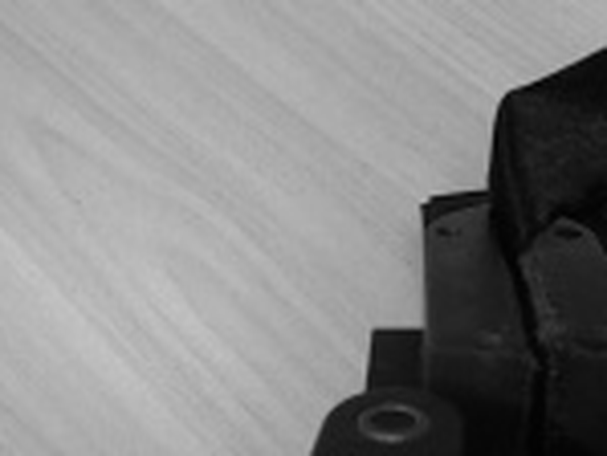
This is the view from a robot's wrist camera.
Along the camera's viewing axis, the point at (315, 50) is 0.202m out.
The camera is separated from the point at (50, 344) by 0.208m.
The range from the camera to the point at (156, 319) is 0.200m.
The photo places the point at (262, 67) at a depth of 0.206m.
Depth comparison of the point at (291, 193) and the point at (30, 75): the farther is the point at (30, 75).
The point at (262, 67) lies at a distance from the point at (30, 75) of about 0.060m.
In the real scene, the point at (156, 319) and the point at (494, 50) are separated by 0.094m, point to point.
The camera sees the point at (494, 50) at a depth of 0.188m.
